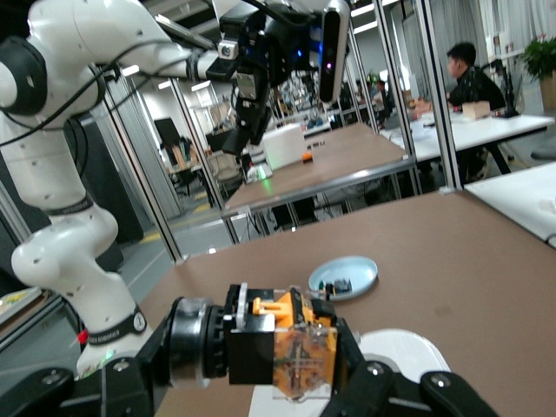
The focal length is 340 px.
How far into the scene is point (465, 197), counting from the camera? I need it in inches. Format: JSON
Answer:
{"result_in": 44.7}
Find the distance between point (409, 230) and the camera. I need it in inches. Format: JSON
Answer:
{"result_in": 40.8}
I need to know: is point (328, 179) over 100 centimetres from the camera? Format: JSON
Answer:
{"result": true}
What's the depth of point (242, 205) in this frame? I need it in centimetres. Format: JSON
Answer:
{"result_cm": 200.1}
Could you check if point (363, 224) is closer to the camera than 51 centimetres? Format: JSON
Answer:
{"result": false}
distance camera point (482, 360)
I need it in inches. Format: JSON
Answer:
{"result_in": 21.1}
